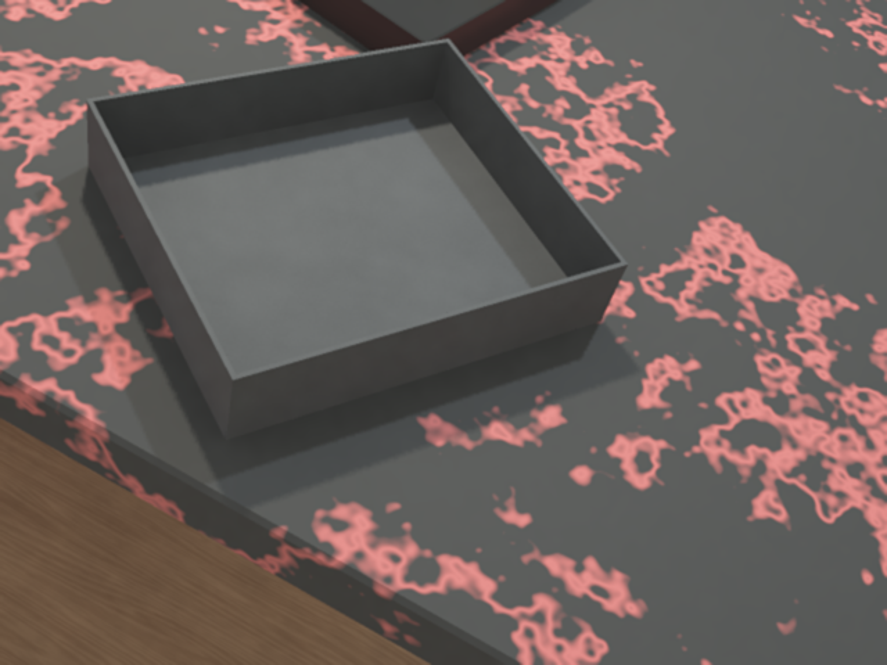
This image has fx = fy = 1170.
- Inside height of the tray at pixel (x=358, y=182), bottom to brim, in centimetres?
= 3.3
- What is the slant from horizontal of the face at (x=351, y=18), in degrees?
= 90
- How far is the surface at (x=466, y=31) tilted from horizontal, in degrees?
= 89
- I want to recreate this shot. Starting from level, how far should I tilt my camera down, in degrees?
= 48
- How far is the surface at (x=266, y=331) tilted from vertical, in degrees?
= 90
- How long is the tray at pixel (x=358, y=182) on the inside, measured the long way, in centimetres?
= 16.1
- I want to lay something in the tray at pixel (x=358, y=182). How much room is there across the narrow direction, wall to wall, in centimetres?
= 14.2
